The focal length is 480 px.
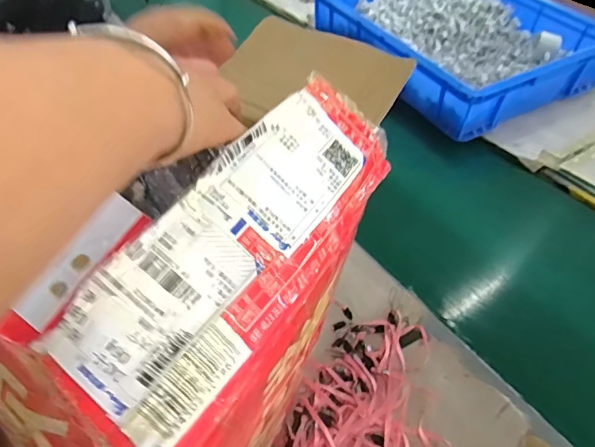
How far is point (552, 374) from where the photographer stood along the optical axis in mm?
935

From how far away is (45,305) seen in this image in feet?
0.765

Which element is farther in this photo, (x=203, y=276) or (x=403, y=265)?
(x=403, y=265)

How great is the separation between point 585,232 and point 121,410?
977mm

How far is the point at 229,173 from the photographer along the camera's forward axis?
26.7 centimetres

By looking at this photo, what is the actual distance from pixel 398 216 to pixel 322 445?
794 mm

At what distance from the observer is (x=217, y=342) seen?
0.751ft

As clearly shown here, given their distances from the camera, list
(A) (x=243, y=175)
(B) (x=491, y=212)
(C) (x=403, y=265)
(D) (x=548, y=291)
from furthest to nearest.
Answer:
(C) (x=403, y=265), (B) (x=491, y=212), (D) (x=548, y=291), (A) (x=243, y=175)

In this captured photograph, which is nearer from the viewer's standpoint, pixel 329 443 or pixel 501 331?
pixel 329 443

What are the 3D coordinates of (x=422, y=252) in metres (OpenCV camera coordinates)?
(0.314, 0.075, 1.269)

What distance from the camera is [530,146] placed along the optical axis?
3.522 feet

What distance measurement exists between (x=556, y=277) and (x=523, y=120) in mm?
392

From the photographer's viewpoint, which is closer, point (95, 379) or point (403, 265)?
point (95, 379)

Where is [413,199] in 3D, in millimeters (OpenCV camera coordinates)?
(293, -61, 1288)

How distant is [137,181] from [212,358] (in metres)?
0.107

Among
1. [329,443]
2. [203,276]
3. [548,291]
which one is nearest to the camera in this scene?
[203,276]

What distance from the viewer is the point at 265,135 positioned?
11.29 inches

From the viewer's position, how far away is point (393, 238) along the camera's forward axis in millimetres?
1330

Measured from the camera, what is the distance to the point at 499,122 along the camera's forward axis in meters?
1.143

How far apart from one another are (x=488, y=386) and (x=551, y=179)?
0.514m

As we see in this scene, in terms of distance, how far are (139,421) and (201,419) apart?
27 millimetres

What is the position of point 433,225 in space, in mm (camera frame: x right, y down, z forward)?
(334, 6, 1252)

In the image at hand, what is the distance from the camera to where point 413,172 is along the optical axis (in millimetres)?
1275
